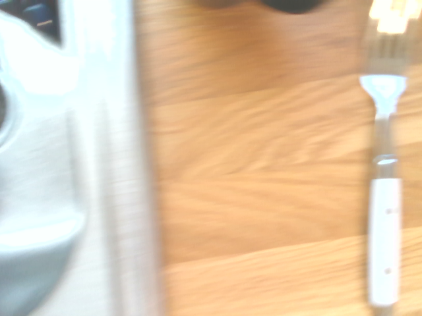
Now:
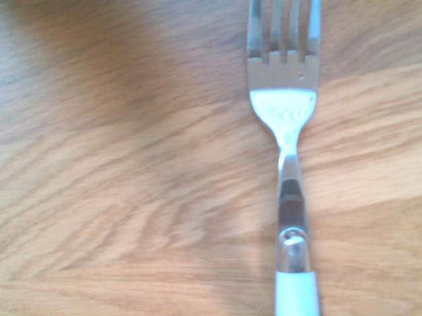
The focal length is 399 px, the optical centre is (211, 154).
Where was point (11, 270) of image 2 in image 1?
[197, 173]
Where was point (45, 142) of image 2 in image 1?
[219, 99]
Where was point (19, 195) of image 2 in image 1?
[202, 130]
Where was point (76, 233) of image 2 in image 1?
[235, 153]
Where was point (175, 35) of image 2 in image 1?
[300, 38]
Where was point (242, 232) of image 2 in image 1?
[334, 157]
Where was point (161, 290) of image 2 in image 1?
[284, 188]
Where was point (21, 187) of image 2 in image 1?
[204, 125]
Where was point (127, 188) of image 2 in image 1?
[266, 129]
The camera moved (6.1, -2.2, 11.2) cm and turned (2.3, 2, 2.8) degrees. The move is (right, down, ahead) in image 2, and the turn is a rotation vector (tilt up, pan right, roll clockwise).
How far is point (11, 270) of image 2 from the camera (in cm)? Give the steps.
Match in image 1: (197, 173)
Lens distortion: small
Corrected for the turn = (197, 173) rotated by (-2.3, -2, -2.8) degrees = (184, 190)
Disparity in x = 184 − 11 = 173 px
Pixels from centre = 184 − 211 = -27 px
Depth = (focal length × move right − pixels from centre × move ahead) ÷ disparity = (399 × 6.1 − (-27) × 11.2) ÷ 173 = (2433.9 − (-302.4)) ÷ 173 = 2736.3 ÷ 173 = 15.8 cm
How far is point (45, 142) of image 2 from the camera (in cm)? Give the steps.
Match in image 1: (219, 99)
Lens distortion: small
Corrected for the turn = (219, 99) rotated by (-2.3, -2, -2.8) degrees = (203, 115)
Disparity in x = 203 − 45 = 158 px
Pixels from centre = 203 − 211 = -8 px
Depth = (focal length × move right − pixels from centre × move ahead) ÷ disparity = (399 × 6.1 − (-8) × 11.2) ÷ 158 = (2433.9 − (-89.6)) ÷ 158 = 2523.5 ÷ 158 = 16.0 cm
